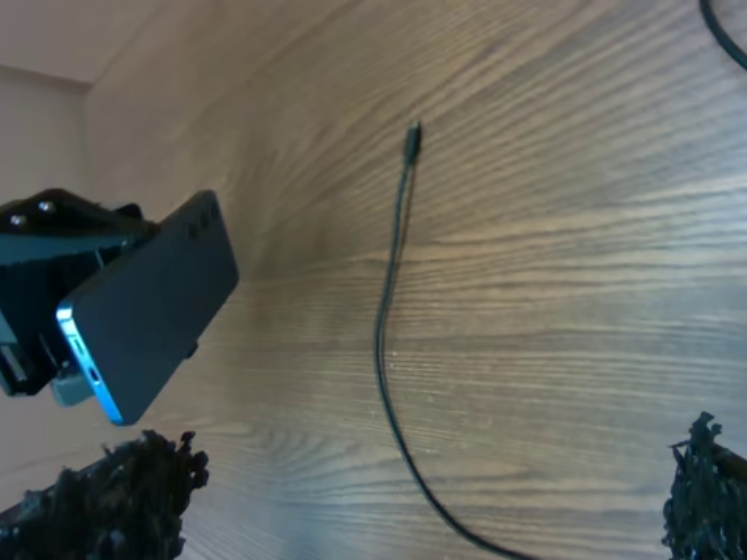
How far apart are the jaw tips and the phone @ (153, 318)? Report lengths in m. Reply in plain English. Answer: The distance from the fingertips to the phone @ (153, 318) is 0.237 metres.
